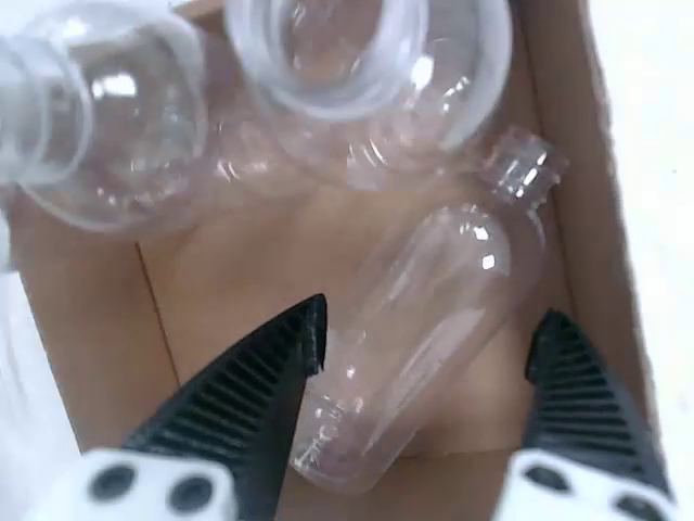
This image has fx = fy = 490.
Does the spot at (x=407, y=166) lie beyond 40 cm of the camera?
no

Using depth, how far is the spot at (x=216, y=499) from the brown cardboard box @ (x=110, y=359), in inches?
4.3 in

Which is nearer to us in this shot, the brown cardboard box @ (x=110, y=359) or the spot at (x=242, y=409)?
the spot at (x=242, y=409)

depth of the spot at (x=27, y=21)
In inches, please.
7.3 in

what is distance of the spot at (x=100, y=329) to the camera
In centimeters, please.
16.3 cm

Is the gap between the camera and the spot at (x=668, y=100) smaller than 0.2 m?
yes

